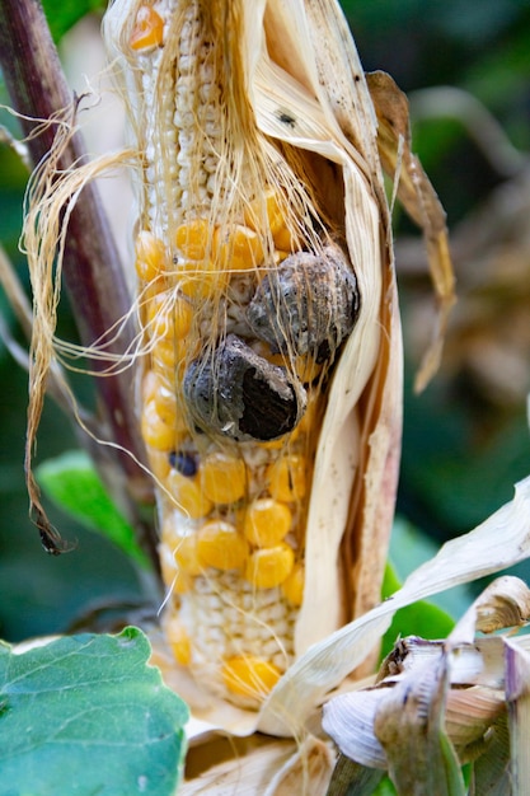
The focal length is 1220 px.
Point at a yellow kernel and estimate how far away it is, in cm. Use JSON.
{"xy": [249, 675], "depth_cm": 27.8}
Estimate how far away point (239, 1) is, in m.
0.235
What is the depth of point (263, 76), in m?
0.247
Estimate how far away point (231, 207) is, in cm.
24.7
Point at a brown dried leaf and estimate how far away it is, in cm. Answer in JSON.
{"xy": [414, 204], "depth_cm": 28.7}
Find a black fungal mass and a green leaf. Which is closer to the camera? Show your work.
Black fungal mass: at (242, 393), depth ≈ 24.4 cm
Green leaf: at (87, 500), depth ≈ 37.7 cm
Comparison: 24.4 < 37.7
Answer: black fungal mass
